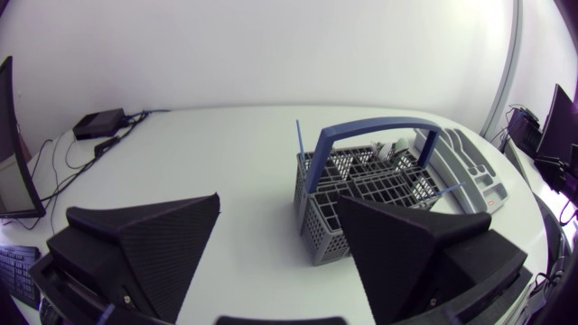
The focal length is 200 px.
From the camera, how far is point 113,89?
587 millimetres

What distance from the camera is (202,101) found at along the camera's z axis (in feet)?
2.255

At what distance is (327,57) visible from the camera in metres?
0.639

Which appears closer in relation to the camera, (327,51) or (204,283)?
(204,283)

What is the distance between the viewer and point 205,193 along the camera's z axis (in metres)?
0.398

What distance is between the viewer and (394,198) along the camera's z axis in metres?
0.259

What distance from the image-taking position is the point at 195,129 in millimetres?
585

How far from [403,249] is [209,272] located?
31.4cm

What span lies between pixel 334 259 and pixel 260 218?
0.153 meters

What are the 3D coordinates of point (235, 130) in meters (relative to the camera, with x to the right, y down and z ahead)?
(-0.132, -0.049, 0.586)

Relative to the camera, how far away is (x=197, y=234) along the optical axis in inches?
3.09

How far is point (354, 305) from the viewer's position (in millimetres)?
226

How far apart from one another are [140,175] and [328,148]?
452 mm

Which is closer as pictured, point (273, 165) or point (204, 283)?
point (204, 283)

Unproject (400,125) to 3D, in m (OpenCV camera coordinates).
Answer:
(0.158, -0.029, 0.236)

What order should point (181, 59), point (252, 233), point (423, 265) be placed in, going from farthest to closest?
1. point (181, 59)
2. point (252, 233)
3. point (423, 265)

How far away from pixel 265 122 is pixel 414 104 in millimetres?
690
